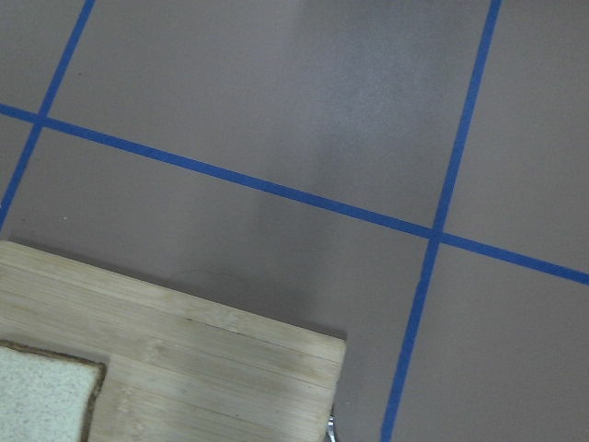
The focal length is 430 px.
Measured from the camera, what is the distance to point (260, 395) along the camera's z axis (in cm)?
36.5

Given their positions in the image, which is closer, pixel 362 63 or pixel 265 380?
pixel 265 380

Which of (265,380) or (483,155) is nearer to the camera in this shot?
(265,380)

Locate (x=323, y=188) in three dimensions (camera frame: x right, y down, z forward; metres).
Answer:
(0.027, -0.030, 0.413)

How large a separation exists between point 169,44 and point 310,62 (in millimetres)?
147

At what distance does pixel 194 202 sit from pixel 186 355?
142 mm

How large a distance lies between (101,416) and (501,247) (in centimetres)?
38.9

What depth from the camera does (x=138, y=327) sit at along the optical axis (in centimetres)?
37.7

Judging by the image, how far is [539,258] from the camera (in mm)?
398

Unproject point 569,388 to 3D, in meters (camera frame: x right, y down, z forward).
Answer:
(0.244, 0.150, 0.378)

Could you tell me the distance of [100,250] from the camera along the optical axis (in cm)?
40.6

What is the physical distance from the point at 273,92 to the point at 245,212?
12.6 centimetres

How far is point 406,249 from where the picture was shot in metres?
0.401

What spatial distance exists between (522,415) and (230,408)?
25.7cm

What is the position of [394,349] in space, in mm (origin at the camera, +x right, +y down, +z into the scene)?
(90, 118, 386)

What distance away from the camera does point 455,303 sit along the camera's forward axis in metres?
0.392

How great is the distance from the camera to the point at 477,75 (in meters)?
0.431

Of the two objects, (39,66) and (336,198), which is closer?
(336,198)

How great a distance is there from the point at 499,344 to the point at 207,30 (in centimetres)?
41.9

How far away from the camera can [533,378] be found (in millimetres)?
380

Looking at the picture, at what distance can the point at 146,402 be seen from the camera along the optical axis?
366 mm
